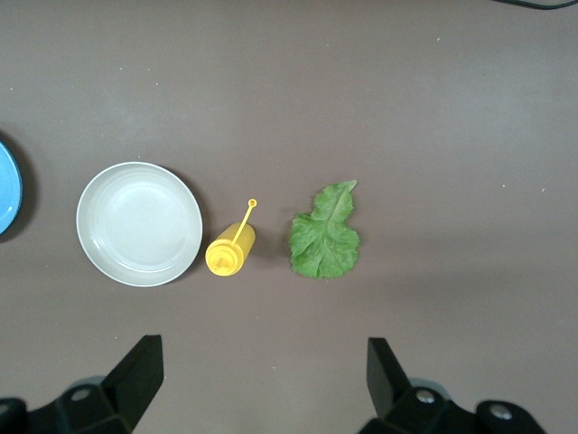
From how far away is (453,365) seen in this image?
0.601 meters

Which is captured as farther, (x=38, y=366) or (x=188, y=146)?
(x=38, y=366)

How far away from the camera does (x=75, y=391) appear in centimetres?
10.7

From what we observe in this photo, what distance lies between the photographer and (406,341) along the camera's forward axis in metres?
0.595

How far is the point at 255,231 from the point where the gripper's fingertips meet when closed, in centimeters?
41.0

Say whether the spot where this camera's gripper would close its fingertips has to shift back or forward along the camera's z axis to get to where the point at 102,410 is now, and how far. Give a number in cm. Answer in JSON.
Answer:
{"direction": "back", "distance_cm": 6.3}

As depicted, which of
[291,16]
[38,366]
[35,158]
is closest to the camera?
[291,16]

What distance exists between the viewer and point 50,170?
55.7cm

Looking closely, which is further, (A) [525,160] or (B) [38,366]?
(B) [38,366]

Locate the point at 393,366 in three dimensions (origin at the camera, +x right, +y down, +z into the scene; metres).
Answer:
(0.036, 0.052, 0.122)

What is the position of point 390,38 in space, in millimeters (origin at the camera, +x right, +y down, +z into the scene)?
(149, -270, 521)

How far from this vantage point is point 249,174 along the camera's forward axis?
0.554 metres

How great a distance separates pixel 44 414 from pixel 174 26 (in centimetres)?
55.2

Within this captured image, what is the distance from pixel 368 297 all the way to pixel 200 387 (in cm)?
33.5

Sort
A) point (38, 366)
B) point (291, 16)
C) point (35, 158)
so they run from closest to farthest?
point (291, 16) → point (35, 158) → point (38, 366)

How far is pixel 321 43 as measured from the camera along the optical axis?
523mm

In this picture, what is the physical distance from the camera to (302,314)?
59.0cm

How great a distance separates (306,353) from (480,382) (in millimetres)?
311

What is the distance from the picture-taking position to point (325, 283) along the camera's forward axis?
58.1 cm

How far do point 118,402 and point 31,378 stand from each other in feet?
2.229

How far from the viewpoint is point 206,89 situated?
1.754ft

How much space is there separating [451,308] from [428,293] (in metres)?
0.048

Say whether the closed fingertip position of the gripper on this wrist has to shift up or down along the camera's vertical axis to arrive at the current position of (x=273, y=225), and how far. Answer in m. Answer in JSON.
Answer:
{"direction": "up", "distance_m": 0.048}

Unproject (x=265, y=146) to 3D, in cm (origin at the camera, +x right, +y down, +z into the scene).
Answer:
(-3.9, -11.3, 54.7)

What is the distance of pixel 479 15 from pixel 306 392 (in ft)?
2.184

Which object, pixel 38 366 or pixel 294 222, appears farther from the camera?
pixel 38 366

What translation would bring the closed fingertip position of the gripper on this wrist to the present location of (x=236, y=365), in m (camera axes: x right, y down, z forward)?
(-0.085, 0.196, 0.442)
